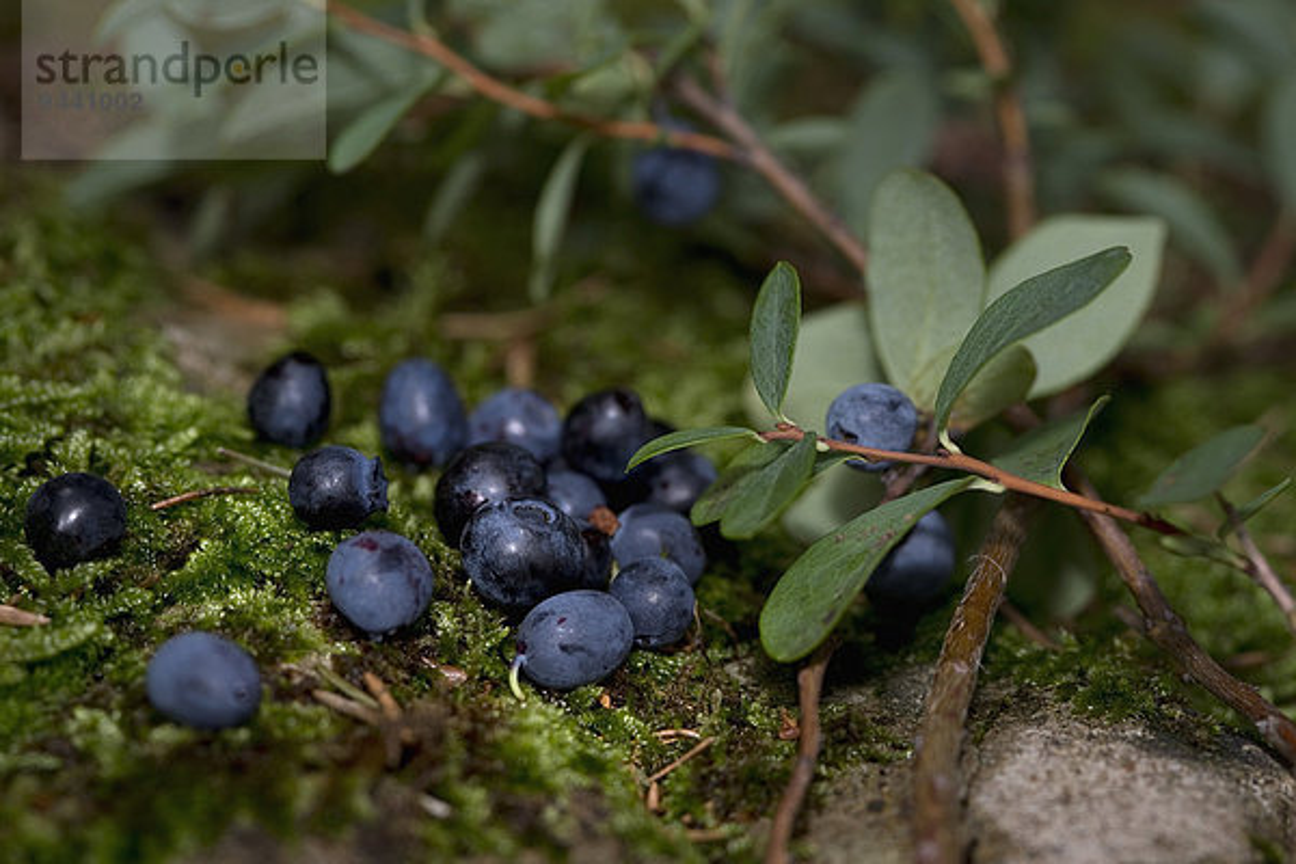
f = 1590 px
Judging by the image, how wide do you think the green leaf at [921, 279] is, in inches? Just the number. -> 0.4
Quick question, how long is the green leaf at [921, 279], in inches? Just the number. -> 0.8
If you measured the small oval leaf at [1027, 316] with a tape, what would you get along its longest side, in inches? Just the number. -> 0.7
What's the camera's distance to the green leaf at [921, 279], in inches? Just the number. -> 5.4
